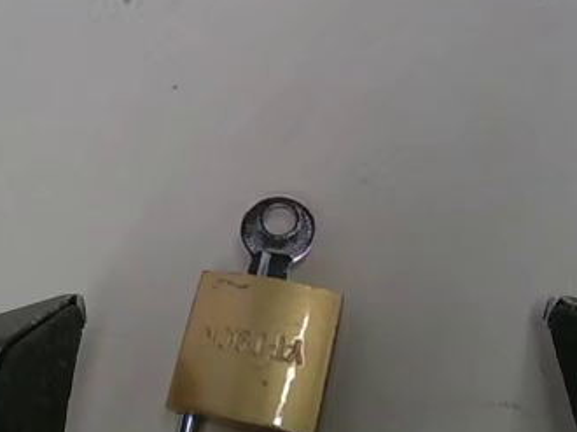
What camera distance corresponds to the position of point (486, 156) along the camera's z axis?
0.117 m

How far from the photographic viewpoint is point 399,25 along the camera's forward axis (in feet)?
0.429

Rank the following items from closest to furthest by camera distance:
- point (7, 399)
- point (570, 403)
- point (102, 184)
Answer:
point (7, 399), point (570, 403), point (102, 184)

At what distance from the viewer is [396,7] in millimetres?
132

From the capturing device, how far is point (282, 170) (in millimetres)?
120

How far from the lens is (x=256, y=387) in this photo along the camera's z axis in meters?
0.094

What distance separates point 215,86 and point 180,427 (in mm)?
63

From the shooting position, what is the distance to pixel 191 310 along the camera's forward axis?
0.338 ft

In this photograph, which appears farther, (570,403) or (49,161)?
(49,161)

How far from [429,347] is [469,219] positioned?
22mm

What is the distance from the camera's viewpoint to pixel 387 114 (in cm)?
12.2

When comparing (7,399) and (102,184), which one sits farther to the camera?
(102,184)

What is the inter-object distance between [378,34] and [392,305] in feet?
0.173

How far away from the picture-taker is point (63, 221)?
0.394ft

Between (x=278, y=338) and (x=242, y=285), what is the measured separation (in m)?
0.010

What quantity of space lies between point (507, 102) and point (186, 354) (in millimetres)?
69

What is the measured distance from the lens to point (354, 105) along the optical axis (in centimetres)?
12.4

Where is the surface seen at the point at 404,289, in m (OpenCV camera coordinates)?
(0.018, 0.012, 0.108)

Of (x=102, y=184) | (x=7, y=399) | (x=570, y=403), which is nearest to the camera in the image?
(x=7, y=399)

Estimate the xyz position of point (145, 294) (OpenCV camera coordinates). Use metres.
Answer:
(-0.024, 0.013, 0.112)

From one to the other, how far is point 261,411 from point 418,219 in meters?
0.042

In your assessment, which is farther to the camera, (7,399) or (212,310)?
(212,310)

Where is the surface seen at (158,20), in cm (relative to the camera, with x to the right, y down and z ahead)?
(-2.6, -3.9, 13.8)
